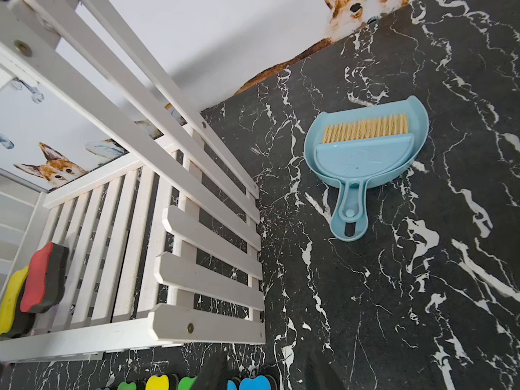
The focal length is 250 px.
### Which side of the fingers is the separate red eraser at (43, 292) on, and how far over?
240 mm to the left

### Lateral offset direction of the yellow foam eraser at (7, 311) relative to the TCP: left or right?
left

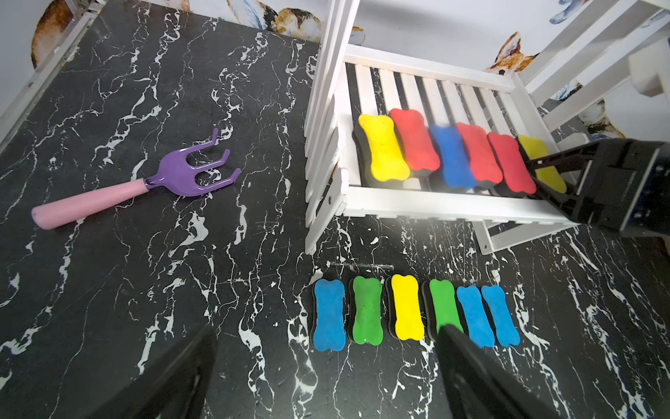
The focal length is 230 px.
### Which side of the fingers is the pink handle at (59, 213) on, and how far over?
290 mm to the left

### Lateral offset direction of the green eraser at (366, 287) relative to the TCP: left or right?
right

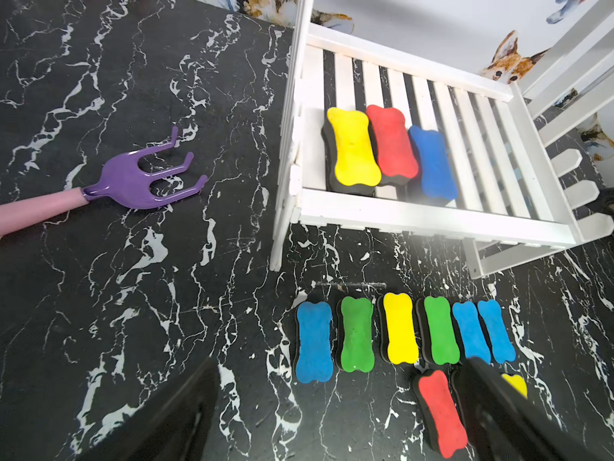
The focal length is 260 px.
### Which side of the fingers is the separate red eraser at (396, 160) on, and how far over?
44 mm to the right

### Lateral offset direction of the yellow eraser at (396, 303) relative to the TCP: left or right?
right

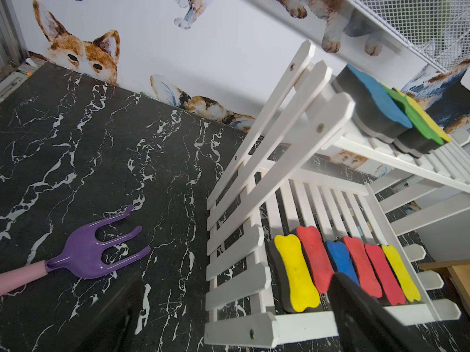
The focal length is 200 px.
### Which side of the fingers is the pink handle at (25, 276) on, and how far over?
238 mm to the left

### Lateral offset direction of the yellow eraser at (391, 253) relative to the TCP: left or right?
right

